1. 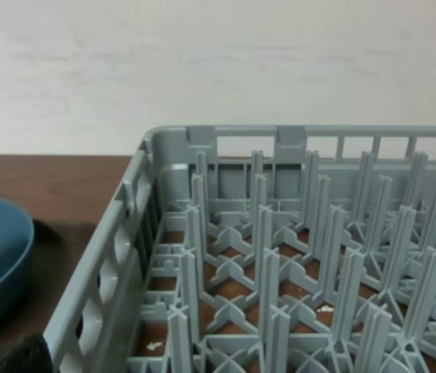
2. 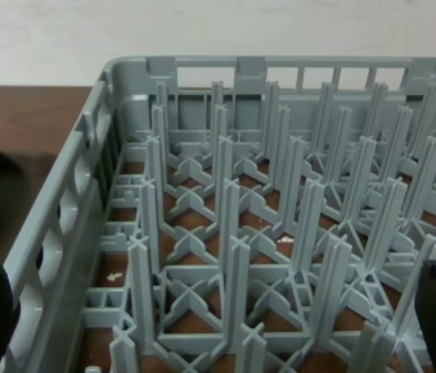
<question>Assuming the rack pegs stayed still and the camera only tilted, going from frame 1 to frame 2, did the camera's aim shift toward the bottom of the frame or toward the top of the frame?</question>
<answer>toward the bottom of the frame</answer>
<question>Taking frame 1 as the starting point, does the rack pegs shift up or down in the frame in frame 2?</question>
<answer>up</answer>
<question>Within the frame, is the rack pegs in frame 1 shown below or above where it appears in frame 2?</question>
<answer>below</answer>
